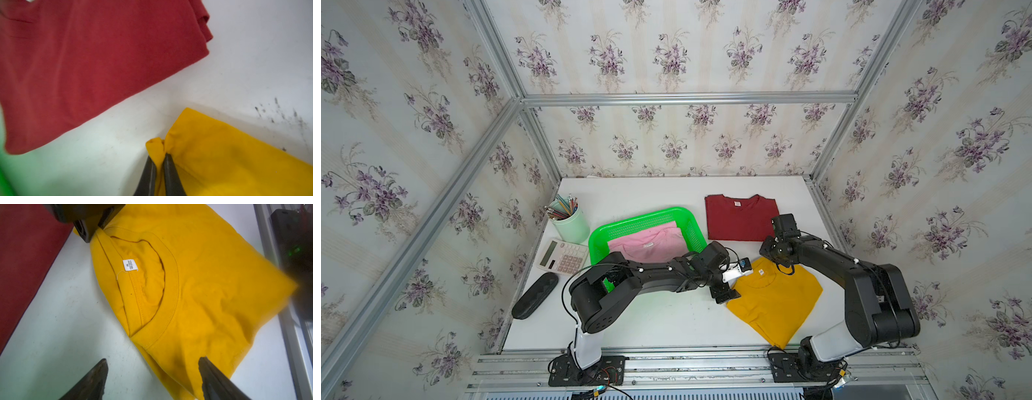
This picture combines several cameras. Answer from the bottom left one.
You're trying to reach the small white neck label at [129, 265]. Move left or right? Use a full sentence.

Relative to the gripper, the small white neck label at [129, 265] is on the left.

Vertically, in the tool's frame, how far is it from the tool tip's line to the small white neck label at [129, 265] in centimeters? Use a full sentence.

The gripper's vertical error to the small white neck label at [129, 265], expressed in its own frame, is 6.2 centimetres up.

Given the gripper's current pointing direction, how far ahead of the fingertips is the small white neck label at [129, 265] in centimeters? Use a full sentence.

Counting only the direction the gripper points, the small white neck label at [129, 265] is ahead of the jaw tips by 8.5 centimetres.

